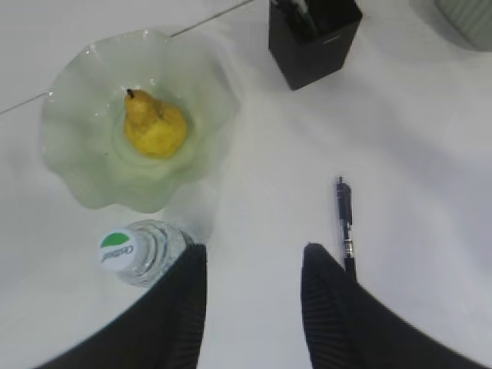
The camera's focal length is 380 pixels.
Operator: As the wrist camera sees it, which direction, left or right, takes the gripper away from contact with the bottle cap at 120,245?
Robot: right
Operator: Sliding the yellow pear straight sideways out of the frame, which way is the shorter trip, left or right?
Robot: left
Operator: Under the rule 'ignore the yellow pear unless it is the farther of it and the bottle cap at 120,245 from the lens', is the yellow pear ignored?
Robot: no
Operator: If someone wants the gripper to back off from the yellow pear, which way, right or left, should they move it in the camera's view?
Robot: right
